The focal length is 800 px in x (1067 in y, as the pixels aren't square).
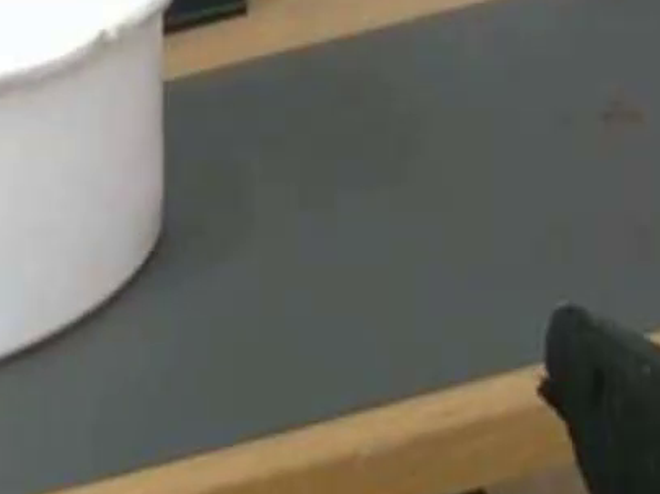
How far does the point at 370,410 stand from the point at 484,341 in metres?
0.050

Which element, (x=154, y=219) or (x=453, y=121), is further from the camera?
(x=453, y=121)

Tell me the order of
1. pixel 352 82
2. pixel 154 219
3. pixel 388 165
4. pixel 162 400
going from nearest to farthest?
1. pixel 162 400
2. pixel 154 219
3. pixel 388 165
4. pixel 352 82

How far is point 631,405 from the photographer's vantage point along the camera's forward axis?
0.111 metres

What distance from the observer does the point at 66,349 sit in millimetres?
319

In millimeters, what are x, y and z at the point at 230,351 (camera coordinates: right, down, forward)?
(-39, 31, 309)

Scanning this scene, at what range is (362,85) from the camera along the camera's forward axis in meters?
0.536

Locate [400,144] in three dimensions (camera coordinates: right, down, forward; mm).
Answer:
(36, -41, 449)

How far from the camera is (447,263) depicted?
0.345 m

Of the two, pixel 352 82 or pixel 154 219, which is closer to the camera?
pixel 154 219

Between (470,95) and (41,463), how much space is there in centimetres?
32.1

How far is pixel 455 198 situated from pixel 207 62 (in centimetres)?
30.3

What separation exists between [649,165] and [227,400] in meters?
0.221

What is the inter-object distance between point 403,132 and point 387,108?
35 millimetres

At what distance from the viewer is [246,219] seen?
0.399 meters

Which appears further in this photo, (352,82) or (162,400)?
(352,82)

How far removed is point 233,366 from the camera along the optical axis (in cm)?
30.1

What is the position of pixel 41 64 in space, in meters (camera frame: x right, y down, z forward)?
(-0.103, -0.050, 0.275)

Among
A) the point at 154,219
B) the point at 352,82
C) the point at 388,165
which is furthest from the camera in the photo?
the point at 352,82

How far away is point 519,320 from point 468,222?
7.0 centimetres

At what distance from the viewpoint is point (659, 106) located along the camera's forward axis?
0.449 m

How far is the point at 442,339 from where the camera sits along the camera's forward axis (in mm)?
303

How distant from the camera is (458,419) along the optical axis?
0.269 meters
